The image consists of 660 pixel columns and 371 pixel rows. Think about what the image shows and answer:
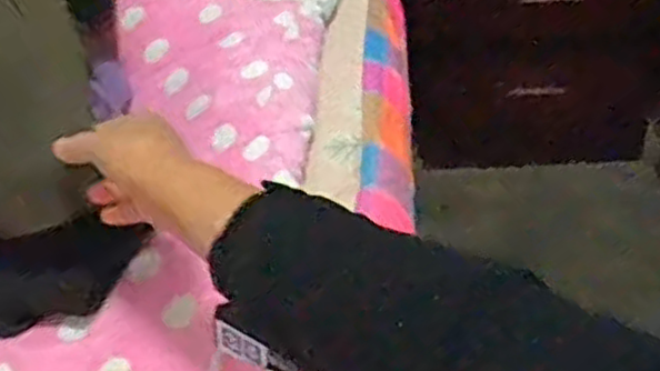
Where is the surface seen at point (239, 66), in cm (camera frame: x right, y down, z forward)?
(-9.8, -13.2, 87.3)

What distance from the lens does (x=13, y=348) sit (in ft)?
2.081

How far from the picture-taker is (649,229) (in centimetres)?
130.3

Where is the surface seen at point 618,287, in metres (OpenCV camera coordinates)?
(0.511, 0.178, 1.391)

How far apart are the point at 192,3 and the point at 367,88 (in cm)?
22.5

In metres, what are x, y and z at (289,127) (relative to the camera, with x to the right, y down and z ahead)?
(-0.040, -0.060, 0.804)

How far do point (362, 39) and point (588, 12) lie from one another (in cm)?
41.0

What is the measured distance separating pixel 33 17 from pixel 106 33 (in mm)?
219

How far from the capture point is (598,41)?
4.051ft

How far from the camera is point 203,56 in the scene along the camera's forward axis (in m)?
0.885

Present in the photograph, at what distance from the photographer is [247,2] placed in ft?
3.048

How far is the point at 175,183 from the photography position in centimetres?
46.8

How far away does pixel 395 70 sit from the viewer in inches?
39.87

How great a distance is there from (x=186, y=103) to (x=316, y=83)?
0.148m

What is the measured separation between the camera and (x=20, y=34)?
0.675 metres

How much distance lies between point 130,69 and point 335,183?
27.4cm

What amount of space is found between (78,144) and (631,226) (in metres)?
1.011

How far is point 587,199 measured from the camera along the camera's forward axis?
4.183 feet
